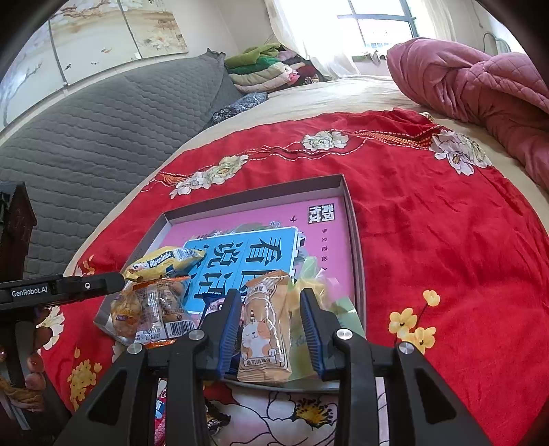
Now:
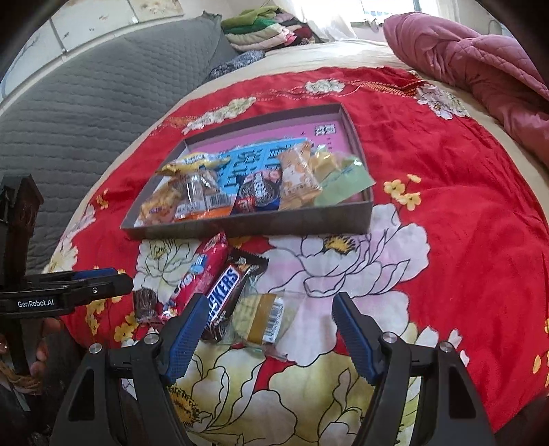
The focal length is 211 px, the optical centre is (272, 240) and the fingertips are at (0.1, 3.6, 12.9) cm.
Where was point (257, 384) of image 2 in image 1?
out of view
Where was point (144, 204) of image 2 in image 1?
[114, 304]
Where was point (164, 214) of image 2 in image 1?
[132, 323]
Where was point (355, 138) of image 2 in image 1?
[356, 235]
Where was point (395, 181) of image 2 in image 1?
[405, 312]
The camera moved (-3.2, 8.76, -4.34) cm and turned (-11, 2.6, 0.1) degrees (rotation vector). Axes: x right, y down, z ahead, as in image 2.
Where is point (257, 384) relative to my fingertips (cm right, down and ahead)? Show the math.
Match in image 1: out of view, so can't triangulate
Estimated depth ≈ 11.6 cm
Right of the camera ≈ -1.0 cm
Down from the camera ≈ 9.6 cm
From the fingertips = (right, down, depth) - fingertips = (-1.0, 9.6, 11.6) - (0.1, 3.6, 12.9) = (-1.1, 6.0, -1.3) cm
Between the fingers? no
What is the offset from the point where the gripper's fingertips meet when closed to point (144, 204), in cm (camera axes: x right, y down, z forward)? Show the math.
Match in image 1: (114, 304)
Lens distortion: too large to triangulate
Estimated depth ≈ 24.0 cm
Right of the camera ≈ -16.9 cm
Down from the camera ≈ -4.7 cm
From the fingertips = (right, down, depth) - fingertips = (-16.9, -4.7, 24.0) - (0.1, 3.6, 12.9) = (-17.0, -8.3, 11.1) cm
Between the fingers? no
